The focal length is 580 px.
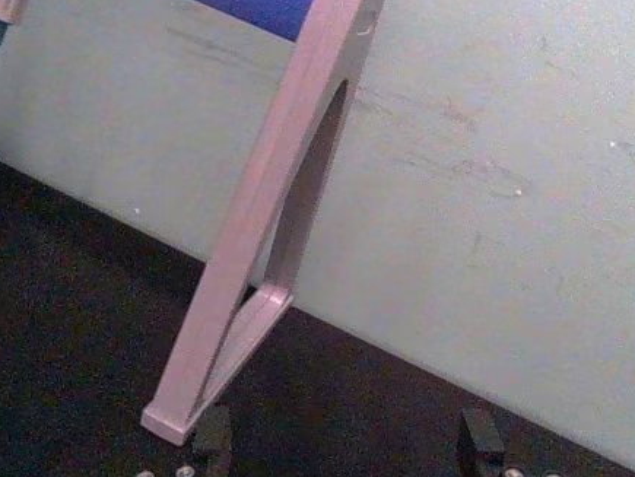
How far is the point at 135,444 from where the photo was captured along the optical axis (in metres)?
0.290

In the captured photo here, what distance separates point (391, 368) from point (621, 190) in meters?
0.197

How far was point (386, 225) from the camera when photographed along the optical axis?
41.6cm

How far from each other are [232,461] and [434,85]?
0.259 m

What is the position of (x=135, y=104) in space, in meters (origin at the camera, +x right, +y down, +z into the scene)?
(-0.141, -0.104, 0.444)

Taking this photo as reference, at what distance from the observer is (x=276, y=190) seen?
26.9 centimetres

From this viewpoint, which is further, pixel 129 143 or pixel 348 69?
pixel 129 143

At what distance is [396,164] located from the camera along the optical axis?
0.400m

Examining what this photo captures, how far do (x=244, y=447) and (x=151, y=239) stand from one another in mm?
210

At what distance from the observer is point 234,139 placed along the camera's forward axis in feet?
1.412

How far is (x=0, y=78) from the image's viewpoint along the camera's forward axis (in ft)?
1.541

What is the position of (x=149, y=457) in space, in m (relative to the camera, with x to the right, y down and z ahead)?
(-0.084, 0.110, 0.286)

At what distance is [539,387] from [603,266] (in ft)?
0.341

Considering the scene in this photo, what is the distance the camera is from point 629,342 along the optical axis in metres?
0.393

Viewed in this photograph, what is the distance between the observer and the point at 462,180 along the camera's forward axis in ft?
1.282

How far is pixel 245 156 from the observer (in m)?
0.432

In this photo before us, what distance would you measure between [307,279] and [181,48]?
194mm

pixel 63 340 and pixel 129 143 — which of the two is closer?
pixel 63 340

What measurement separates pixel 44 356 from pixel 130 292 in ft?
0.280

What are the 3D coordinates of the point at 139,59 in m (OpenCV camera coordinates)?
(-0.133, -0.134, 0.431)
